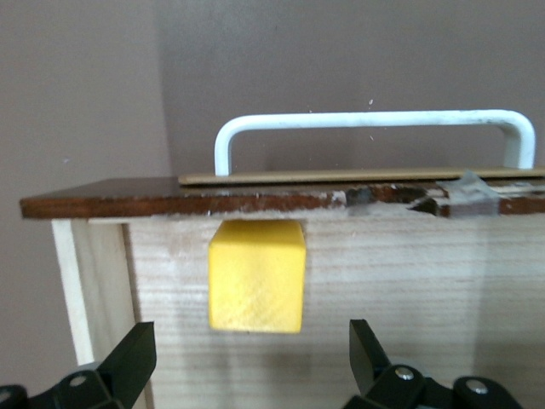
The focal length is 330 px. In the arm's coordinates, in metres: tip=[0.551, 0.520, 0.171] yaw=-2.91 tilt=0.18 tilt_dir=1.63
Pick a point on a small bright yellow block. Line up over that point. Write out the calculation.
Small bright yellow block: at (256, 278)
Going straight down, the gripper lands at: (252, 325)
Error right in the image ~ 0.003 m
Error up in the image ~ 0.024 m
Image right, in the arm's axes = (cos(yaw), sin(yaw)) = (cos(-2.91), sin(-2.91)) = (-0.973, -0.230)
Image up, in the arm's axes = (-sin(yaw), cos(yaw)) = (0.230, -0.973)
Move = error right * image right + error up * image up = 0.003 * (-0.973, -0.230) + 0.024 * (0.230, -0.973) = (0.003, -0.024) m
Target = tip + move = (0.551, 0.520) + (0.003, -0.024) = (0.554, 0.496) m
Distance to move = sqrt(0.003**2 + (-0.024)**2) = 0.024 m
Lined up before moving (within 0.02 m)? 0.024 >= 0.02, so no
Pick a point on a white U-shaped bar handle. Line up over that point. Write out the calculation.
White U-shaped bar handle: at (375, 119)
Going straight down, the gripper lands at: (252, 325)
Error right in the image ~ 0.061 m
Error up in the image ~ 0.098 m
Image right, in the arm's axes = (cos(yaw), sin(yaw)) = (cos(-2.91), sin(-2.91)) = (-0.973, -0.230)
Image up, in the arm's axes = (-sin(yaw), cos(yaw)) = (0.230, -0.973)
Move = error right * image right + error up * image up = 0.061 * (-0.973, -0.230) + 0.098 * (0.230, -0.973) = (-0.037, -0.109) m
Target = tip + move = (0.551, 0.520) + (-0.037, -0.109) = (0.514, 0.411) m
Distance to move = sqrt((-0.037)**2 + (-0.109)**2) = 0.115 m
Lined up before moving (within 0.02 m)? 0.115 >= 0.02, so no
